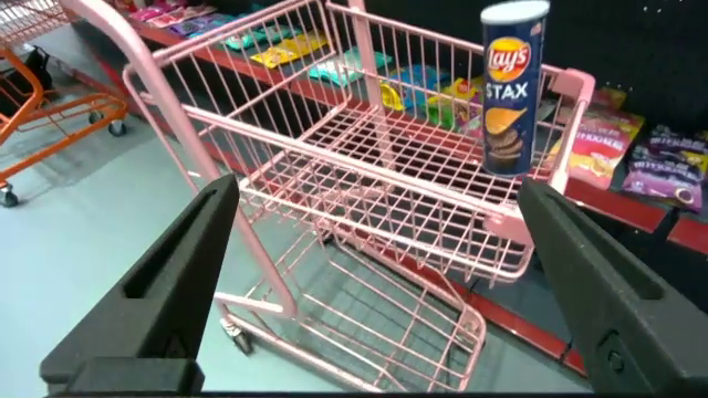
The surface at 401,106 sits 80 centimetres from the camera.
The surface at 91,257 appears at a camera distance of 121 centimetres.
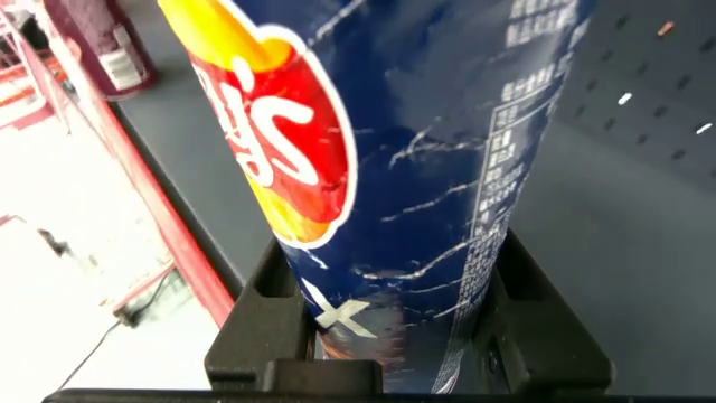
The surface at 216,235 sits 26 centimetres from the camera.
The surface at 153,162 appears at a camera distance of 32 centimetres.
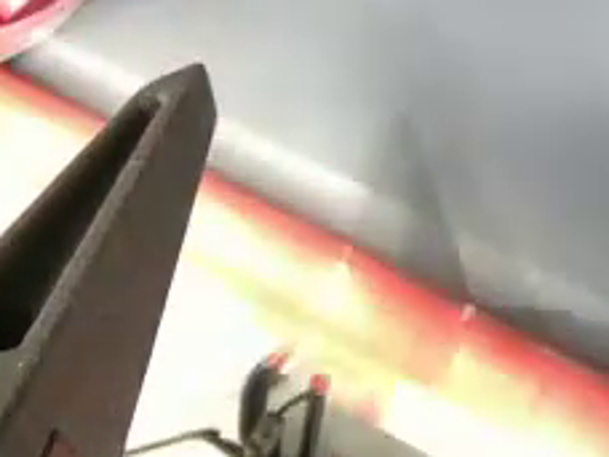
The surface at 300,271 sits 19 centimetres from the camera.
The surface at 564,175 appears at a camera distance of 18 centimetres.
